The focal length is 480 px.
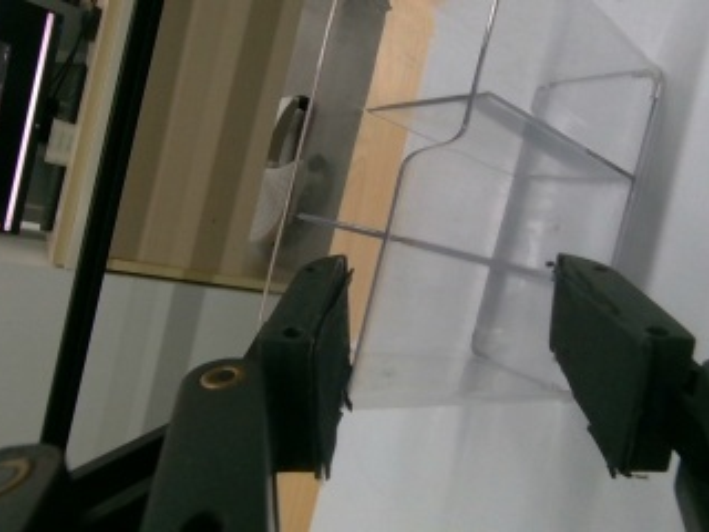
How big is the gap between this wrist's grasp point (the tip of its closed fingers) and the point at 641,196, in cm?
10.1

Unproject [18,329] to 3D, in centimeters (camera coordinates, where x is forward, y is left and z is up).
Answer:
(120.3, 78.1, -14.8)

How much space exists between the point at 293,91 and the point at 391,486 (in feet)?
7.02

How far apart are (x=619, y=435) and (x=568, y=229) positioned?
0.13 meters

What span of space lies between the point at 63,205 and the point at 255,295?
0.49m

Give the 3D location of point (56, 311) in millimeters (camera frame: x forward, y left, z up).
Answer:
(1234, 716, -110)

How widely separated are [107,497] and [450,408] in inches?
7.11

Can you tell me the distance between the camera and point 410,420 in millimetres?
246

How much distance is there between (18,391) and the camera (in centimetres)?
122.4

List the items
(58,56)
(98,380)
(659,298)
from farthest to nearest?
1. (58,56)
2. (98,380)
3. (659,298)

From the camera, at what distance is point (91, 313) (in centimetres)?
85.8

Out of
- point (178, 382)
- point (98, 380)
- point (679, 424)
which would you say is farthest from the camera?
point (178, 382)

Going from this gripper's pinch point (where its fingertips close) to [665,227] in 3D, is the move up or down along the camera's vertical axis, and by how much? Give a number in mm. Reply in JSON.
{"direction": "up", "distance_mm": 21}

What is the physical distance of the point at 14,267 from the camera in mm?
1179

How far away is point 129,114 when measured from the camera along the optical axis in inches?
33.28

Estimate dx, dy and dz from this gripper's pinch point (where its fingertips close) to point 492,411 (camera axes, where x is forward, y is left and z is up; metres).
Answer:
(0.091, -0.039, -0.055)

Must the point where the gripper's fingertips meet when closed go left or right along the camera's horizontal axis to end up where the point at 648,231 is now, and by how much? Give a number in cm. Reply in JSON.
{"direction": "right", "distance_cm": 8.1}

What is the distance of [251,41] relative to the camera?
1284mm

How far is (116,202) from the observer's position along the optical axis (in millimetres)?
858

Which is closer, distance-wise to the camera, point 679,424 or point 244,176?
point 679,424

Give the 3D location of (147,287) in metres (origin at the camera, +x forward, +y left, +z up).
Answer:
(1.207, 0.493, -0.051)

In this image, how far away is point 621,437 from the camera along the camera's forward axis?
0.07 meters

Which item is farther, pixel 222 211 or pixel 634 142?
pixel 222 211

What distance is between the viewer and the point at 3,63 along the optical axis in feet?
4.43

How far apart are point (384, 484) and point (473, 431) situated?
0.237 ft
